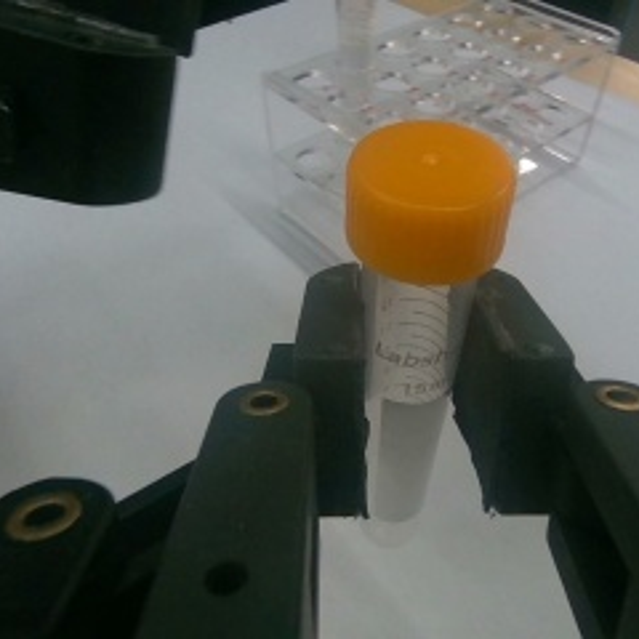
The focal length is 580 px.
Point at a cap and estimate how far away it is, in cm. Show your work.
Location: (432, 171)
Edges: (347, 202), (509, 202)
Size in the image = 509 − 347 = 162 px
Real size ≈ 1.9 cm
Distance = focal length × real size / size in the image = 580 × 1.9 / 162 = 6.8 cm
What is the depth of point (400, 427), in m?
0.10
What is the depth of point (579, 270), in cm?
27.2
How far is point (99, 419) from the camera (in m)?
0.22
